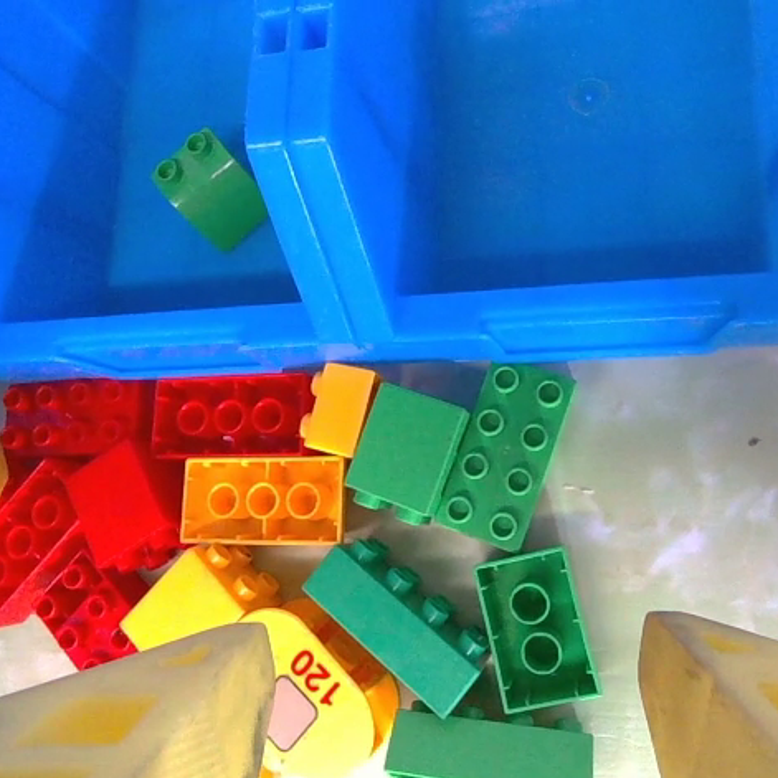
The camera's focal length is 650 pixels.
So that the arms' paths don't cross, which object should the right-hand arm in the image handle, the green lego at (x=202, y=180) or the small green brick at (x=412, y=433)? The small green brick.
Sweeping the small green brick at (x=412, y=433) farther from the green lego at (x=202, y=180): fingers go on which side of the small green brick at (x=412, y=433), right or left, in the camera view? Left.
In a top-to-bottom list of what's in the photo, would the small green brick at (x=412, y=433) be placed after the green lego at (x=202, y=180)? Yes.
